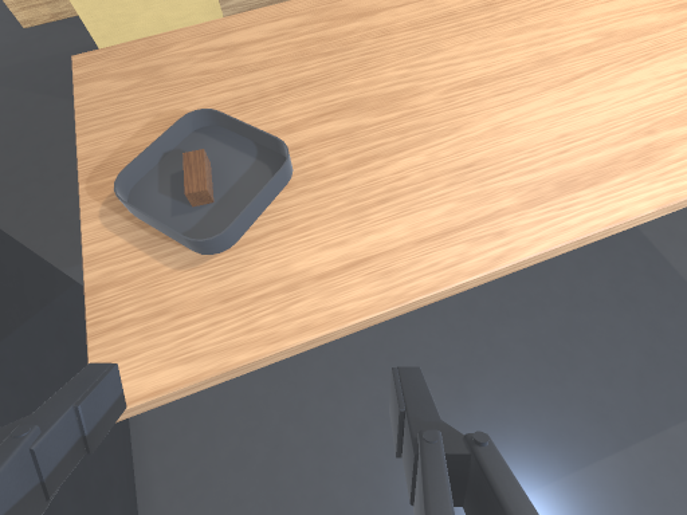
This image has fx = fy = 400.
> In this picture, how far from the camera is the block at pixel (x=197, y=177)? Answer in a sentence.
Along the camera's viewing axis, the block at pixel (x=197, y=177) is 0.467 meters out.
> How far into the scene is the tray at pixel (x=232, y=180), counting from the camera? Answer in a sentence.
The z-distance from the camera to the tray at pixel (x=232, y=180) is 0.495 meters.
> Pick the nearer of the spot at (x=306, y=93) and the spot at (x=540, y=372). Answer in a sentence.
Of the spot at (x=306, y=93) and the spot at (x=540, y=372), the camera is closer to the spot at (x=306, y=93).
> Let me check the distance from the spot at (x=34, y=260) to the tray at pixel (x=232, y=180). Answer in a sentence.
In the real scene, the spot at (x=34, y=260) and the tray at pixel (x=232, y=180) are separated by 0.767 meters, point to point.
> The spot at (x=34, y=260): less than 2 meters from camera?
Yes.
